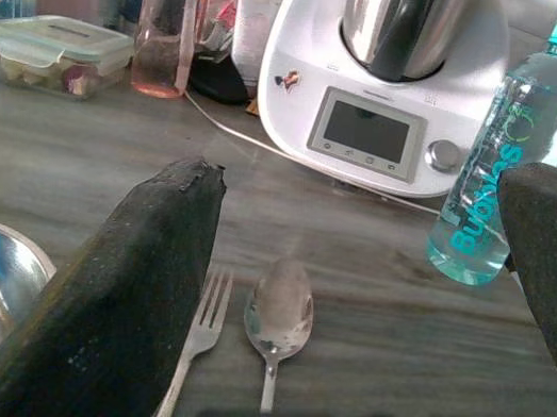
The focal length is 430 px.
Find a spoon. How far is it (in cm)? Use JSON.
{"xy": [279, 310], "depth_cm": 25.6}
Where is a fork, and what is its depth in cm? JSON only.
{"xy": [206, 327], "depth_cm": 23.5}
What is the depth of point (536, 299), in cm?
8.5
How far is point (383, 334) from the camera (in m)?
0.282
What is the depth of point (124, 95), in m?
0.537
